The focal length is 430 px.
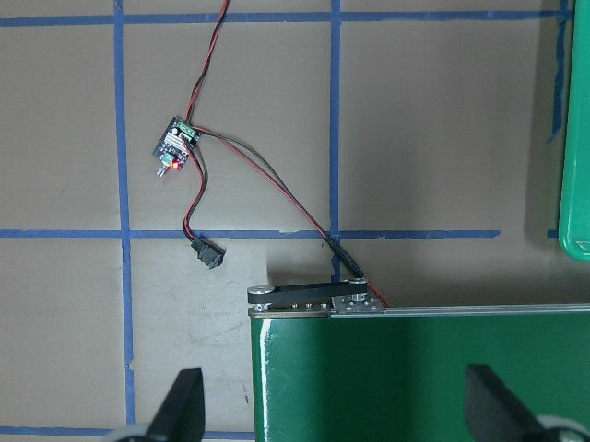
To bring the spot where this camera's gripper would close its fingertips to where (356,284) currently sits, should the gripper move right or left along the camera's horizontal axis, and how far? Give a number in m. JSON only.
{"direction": "right", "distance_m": 0.049}

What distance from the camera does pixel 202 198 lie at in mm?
485

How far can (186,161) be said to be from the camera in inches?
18.95

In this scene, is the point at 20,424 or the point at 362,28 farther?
the point at 20,424

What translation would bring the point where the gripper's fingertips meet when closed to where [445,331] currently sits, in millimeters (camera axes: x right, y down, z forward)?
(131, 48, 254)

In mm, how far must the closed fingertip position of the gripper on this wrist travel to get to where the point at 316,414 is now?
294

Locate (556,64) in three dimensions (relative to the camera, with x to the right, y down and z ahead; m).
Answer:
(0.282, -0.172, 0.463)

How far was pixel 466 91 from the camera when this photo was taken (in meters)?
0.468

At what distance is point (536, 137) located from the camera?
0.470 meters

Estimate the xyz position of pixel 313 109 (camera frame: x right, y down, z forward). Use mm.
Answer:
(18, -126, 474)

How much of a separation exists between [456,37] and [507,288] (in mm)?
285

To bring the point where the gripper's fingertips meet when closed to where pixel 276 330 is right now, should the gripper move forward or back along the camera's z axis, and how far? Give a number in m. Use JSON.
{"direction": "forward", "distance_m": 0.258}

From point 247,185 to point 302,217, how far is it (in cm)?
7.2

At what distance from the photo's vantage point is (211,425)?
50.6cm

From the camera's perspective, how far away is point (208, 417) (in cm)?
50.5

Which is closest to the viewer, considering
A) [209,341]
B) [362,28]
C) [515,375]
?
[515,375]

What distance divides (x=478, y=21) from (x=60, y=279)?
552mm

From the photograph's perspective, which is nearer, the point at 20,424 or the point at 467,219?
the point at 467,219

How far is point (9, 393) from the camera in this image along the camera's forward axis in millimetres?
510

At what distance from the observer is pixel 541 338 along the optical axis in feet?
1.356

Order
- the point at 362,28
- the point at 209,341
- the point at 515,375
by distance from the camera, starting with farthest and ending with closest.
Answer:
1. the point at 209,341
2. the point at 362,28
3. the point at 515,375

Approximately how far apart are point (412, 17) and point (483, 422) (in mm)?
443

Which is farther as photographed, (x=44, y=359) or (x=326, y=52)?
(x=44, y=359)

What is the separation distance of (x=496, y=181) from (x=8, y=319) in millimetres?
584

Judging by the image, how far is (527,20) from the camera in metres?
0.461

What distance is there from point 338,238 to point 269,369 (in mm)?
160

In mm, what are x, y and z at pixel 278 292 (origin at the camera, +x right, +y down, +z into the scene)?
(-19, 69, 425)
